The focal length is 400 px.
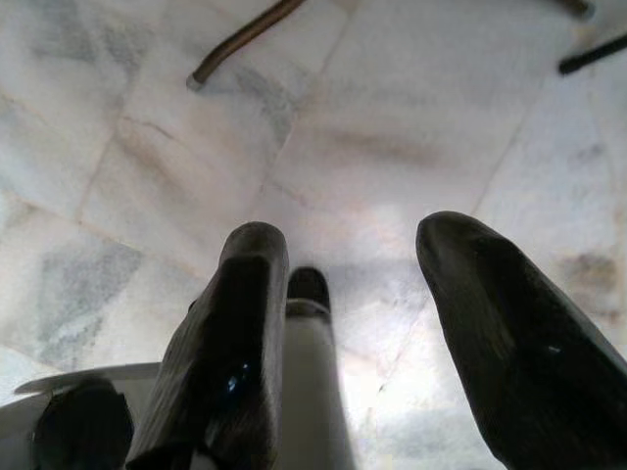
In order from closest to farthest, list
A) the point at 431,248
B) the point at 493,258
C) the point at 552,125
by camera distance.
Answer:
the point at 493,258, the point at 431,248, the point at 552,125

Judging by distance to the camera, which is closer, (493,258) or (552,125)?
(493,258)

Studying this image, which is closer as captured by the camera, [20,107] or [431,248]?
[431,248]

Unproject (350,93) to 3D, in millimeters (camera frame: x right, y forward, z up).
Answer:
(59, 630, 221)

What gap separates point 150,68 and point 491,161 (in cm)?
57.7

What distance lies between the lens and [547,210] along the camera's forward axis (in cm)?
60.9

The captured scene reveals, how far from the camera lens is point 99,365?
66.2 centimetres

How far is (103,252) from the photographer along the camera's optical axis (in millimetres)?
663

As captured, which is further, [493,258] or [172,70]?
[172,70]

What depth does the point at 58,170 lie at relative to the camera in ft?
2.207

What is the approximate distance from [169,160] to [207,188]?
8.0cm

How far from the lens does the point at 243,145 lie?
64.2 centimetres

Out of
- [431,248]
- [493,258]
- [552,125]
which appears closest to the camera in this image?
[493,258]

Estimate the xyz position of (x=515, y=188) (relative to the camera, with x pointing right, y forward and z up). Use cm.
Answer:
(31.5, 61.2, 6.7)

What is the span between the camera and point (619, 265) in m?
0.604

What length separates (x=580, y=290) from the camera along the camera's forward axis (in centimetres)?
61.0

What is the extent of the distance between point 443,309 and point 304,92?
0.599 m

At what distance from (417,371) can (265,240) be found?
601 mm

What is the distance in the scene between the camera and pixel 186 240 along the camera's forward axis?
650 mm

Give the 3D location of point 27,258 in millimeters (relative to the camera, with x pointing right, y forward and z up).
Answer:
(-491, 677, -45)

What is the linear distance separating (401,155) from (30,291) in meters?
0.665

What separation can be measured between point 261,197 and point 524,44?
476mm

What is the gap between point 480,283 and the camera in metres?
0.070
